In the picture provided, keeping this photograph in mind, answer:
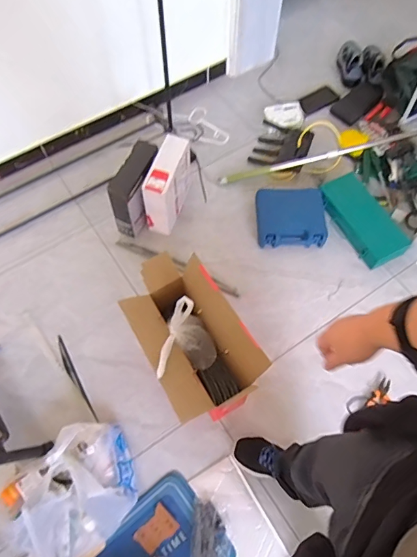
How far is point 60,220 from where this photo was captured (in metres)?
1.63

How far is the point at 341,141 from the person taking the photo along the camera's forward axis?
167.3cm

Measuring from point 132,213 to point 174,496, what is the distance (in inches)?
34.17

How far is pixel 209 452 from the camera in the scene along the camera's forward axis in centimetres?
126.4

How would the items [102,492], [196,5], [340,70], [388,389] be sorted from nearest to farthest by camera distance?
1. [102,492]
2. [388,389]
3. [196,5]
4. [340,70]

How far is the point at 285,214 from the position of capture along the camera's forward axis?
152.7cm

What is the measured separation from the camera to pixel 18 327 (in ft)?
4.63

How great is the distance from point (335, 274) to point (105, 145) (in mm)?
1064

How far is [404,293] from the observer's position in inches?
58.32

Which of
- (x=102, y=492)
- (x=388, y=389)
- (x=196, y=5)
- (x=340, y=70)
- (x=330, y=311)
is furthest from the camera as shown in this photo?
(x=340, y=70)

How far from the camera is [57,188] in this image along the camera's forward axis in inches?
65.39

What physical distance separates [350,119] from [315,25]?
66.2 centimetres

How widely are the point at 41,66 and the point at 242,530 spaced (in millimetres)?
1683

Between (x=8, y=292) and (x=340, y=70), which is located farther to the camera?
(x=340, y=70)

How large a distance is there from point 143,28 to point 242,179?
0.64 metres

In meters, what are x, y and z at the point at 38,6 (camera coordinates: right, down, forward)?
(-0.569, -0.912, 1.431)

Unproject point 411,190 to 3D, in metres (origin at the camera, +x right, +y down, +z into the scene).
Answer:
(0.764, -0.333, 1.608)

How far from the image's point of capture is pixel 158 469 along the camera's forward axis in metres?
1.25

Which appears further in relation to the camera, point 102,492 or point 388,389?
point 388,389

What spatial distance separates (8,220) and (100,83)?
632mm

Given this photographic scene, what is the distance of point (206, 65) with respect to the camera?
6.063ft

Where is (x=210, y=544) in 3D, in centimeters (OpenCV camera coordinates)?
(0.6, 69.1, 111.1)

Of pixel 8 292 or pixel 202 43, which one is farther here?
pixel 202 43
